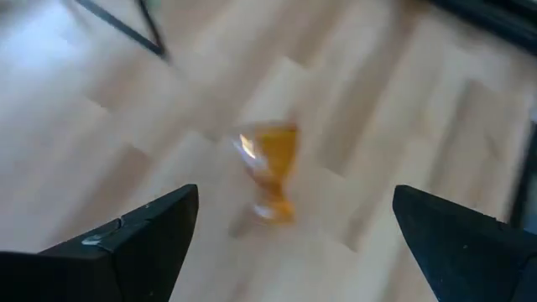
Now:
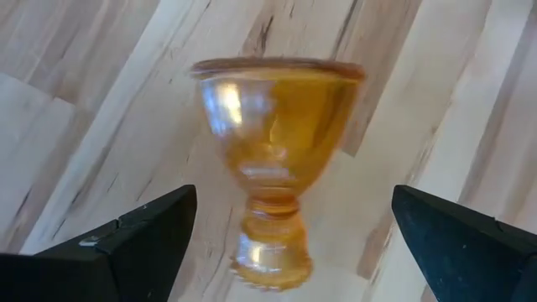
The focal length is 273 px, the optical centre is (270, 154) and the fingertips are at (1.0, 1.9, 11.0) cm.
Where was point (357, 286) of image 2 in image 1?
[343, 250]
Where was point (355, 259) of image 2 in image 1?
[341, 233]
